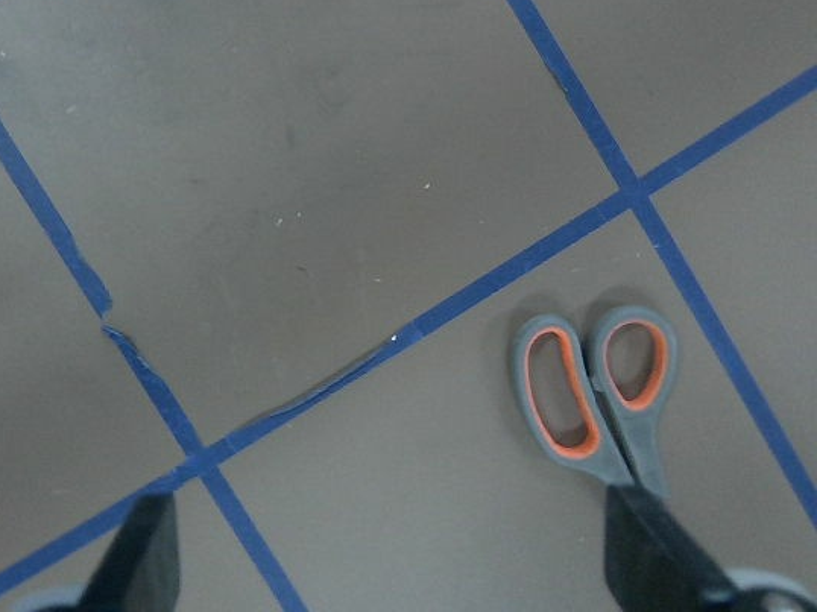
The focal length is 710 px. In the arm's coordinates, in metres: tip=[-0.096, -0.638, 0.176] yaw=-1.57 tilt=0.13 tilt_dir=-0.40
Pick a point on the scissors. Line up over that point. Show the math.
Scissors: at (615, 448)
Spot straight below the gripper: (344, 381)
Offset right in the image: about 0.126 m
Offset up in the image: about -0.034 m
Image right, in the arm's axes = (cos(yaw), sin(yaw)) = (cos(-1.57), sin(-1.57)) = (0.001, -1.000)
Image up, in the arm's axes = (-sin(yaw), cos(yaw)) = (1.000, 0.001)
Move = offset right * image right + offset up * image up = 0.126 * (0.001, -1.000) + (-0.034) * (1.000, 0.001) = (-0.034, -0.126) m
Target = tip + move = (-0.096, -0.638) + (-0.034, -0.126) = (-0.130, -0.764) m
Length of the move = sqrt((-0.034)^2 + (-0.126)^2) = 0.131 m
Lined up to begin with (within 0.02 m)? 0.131 >= 0.02, so no
